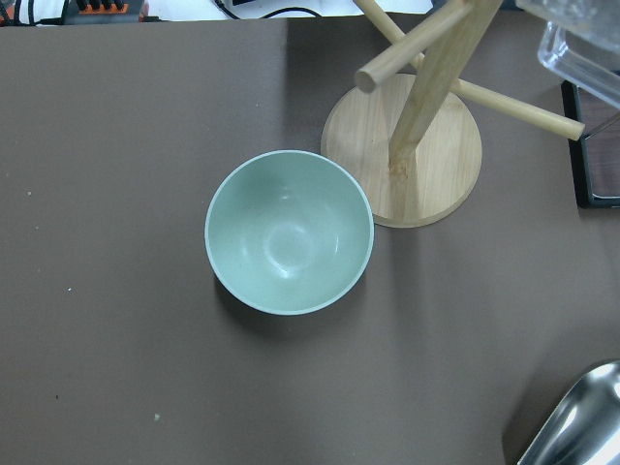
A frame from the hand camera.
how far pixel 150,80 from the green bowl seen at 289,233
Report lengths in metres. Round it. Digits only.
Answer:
0.21
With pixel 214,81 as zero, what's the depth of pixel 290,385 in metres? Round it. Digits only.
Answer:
-0.06
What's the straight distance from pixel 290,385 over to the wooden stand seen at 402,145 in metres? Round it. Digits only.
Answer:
0.23
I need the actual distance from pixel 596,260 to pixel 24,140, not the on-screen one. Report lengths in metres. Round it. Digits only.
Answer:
0.55
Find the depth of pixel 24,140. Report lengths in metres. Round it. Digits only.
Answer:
0.43
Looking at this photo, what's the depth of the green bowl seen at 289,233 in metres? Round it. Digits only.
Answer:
0.40
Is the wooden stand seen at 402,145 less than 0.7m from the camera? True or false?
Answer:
True
